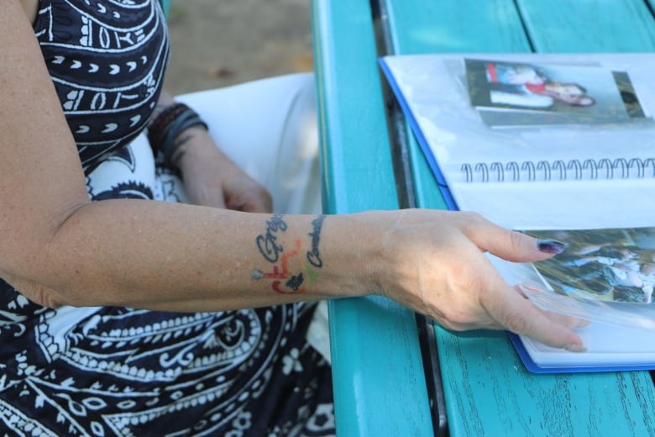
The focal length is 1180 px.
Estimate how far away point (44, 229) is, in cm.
80.2
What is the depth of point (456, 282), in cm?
77.9
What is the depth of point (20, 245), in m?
0.802
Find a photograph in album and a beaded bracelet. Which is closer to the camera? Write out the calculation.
Photograph in album: at (550, 94), depth: about 97.3 cm
Beaded bracelet: at (172, 128), depth: about 112.1 cm
Compare the depths: 97.3 < 112.1
Closer to the camera: photograph in album
